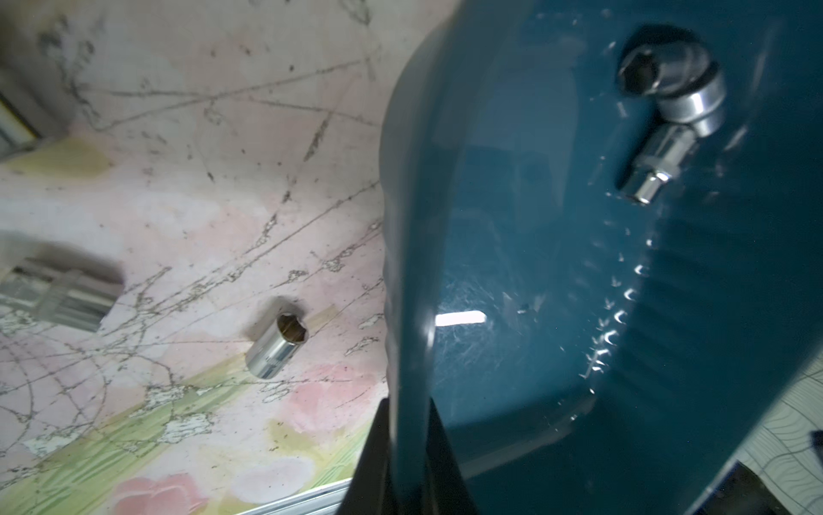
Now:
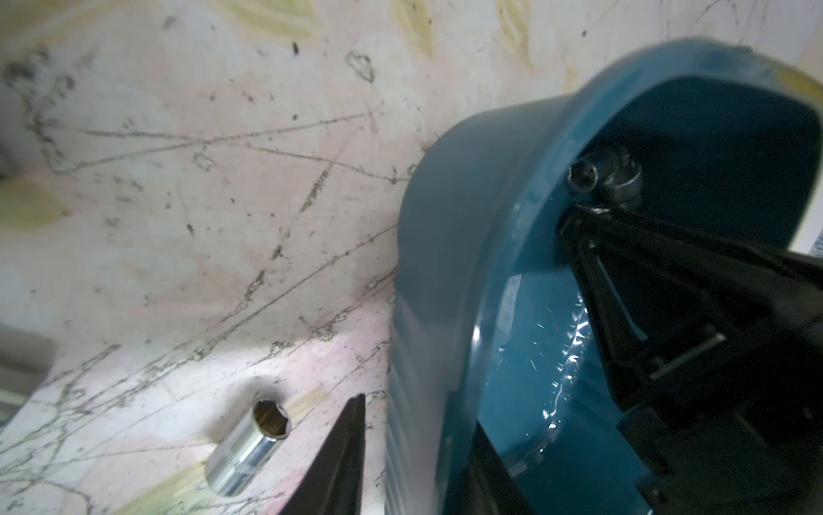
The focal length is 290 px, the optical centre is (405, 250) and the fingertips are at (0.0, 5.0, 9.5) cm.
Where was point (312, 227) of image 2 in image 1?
[316, 174]
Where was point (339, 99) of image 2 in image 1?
[334, 46]
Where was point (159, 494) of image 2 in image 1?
[216, 371]
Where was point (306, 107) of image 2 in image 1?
[302, 56]
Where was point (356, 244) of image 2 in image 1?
[358, 189]
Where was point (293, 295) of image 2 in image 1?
[304, 233]
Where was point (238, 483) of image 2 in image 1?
[270, 371]
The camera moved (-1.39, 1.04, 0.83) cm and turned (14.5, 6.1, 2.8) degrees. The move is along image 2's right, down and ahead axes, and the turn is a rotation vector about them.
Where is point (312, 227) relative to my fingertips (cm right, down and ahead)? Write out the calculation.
In image 1: (316, 174)
Lens distortion: small
Without the rotation = (316, 174) rotated by (-14.5, -6.1, -2.8) degrees = (282, 253)
Disparity in x = 282 - 312 = -30 px
Pixels from centre = 282 - 405 = -123 px
Depth = (focal length * move right - pixels from centre * move ahead) / disparity = (290 * (-1.39) - (-123) * 0.83) / (-30) = (-403.1 - (-102.09)) / (-30) = -301.01 / (-30) = 10.0 cm
Right of the camera = (x - centre x) * depth / focal length = (312 - 405) * 10.0 / 290 = -3.2 cm
Down from the camera = (y - centre y) * depth / focal length = (227 - 250) * 10.0 / 290 = -0.8 cm
Offset = (right, down, depth) - fingertips = (-3.2, -0.8, 10.0) - (0.0, 5.0, 9.5) = (-3.2, -5.8, 0.5) cm
If I closed now, would that point be between the fingertips? no
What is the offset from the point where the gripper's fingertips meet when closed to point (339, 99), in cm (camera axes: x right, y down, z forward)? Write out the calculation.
In image 1: (334, 46)
Lens distortion: small
Without the rotation = (334, 46) rotated by (-14.5, -6.1, -2.8) degrees = (304, 140)
Disparity in y = 140 - 99 = 41 px
Pixels from centre = 140 - 250 = -110 px
Depth = (focal length * move down - pixels from centre * move ahead) / disparity = (290 * 1.04 - (-110) * 0.83) / 41 = (301.6 - (-91.3)) / 41 = 392.9 / 41 = 9.6 cm
Right of the camera ≈ -2.2 cm
Down from the camera ≈ -4.7 cm
Offset = (right, down, depth) - fingertips = (-2.2, -4.7, 9.6) - (0.0, 5.0, 9.5) = (-2.2, -9.7, 0.1) cm
If I closed now, would that point be between the fingertips? no
